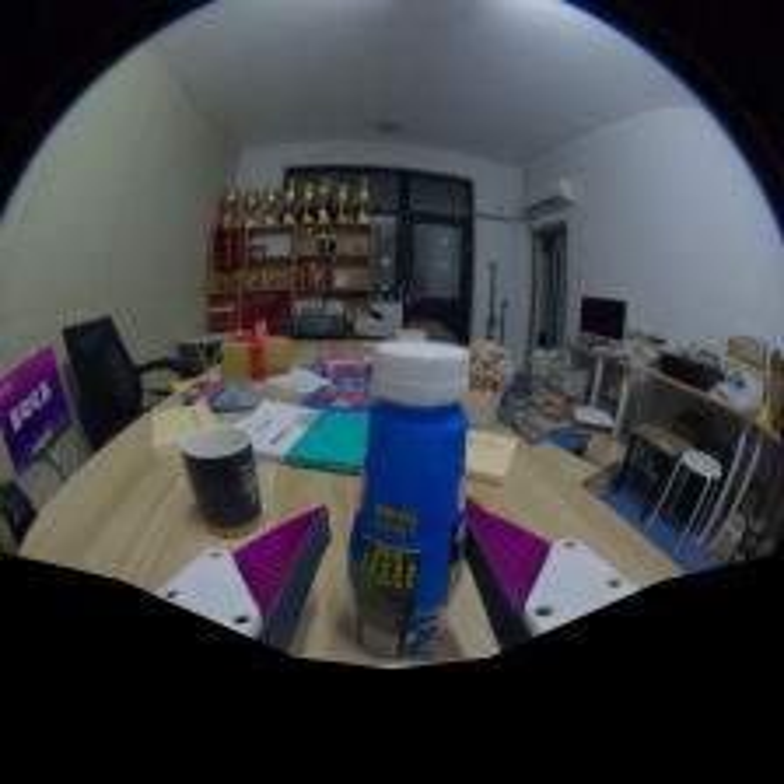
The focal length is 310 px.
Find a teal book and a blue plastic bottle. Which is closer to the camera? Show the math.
Teal book: pixel (327, 442), depth ≈ 46.1 cm
Blue plastic bottle: pixel (414, 491), depth ≈ 11.5 cm
Depths: 11.5 < 46.1
Closer: blue plastic bottle
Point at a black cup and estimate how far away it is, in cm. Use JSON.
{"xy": [222, 474], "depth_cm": 24.3}
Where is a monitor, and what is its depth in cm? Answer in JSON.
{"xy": [603, 323], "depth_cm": 219.4}
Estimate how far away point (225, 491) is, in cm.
25.0
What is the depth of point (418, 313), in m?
3.582
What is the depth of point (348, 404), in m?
0.625
